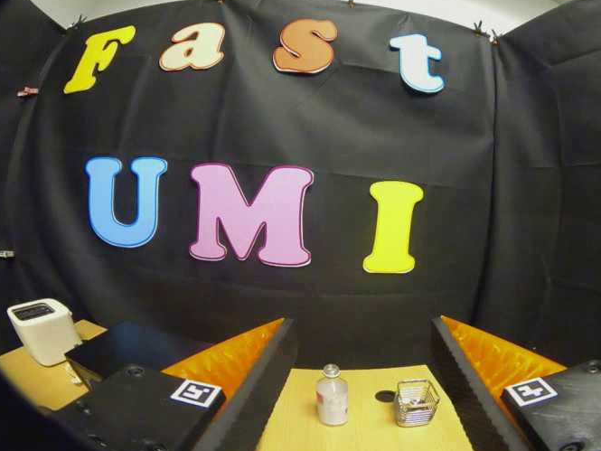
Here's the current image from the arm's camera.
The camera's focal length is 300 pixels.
the spot at pixel <357, 42> depth:
75.2 cm
the spot at pixel <137, 55> depth value:
81.2 cm
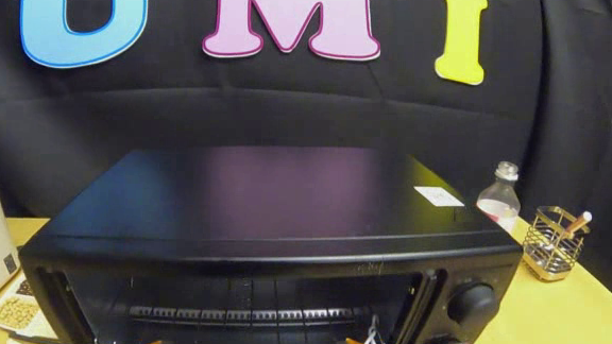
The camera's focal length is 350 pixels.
the spot at pixel <299, 18> depth:
64.8 cm
the spot at pixel <36, 253> depth value:
15.5 cm
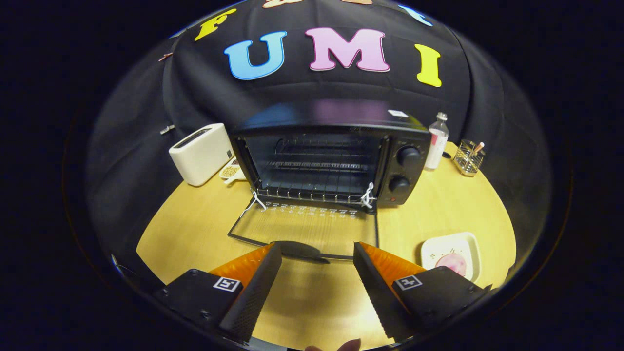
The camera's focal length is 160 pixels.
the spot at pixel <448, 200> depth:
28.9 cm
the spot at pixel <330, 133> depth value:
20.8 cm
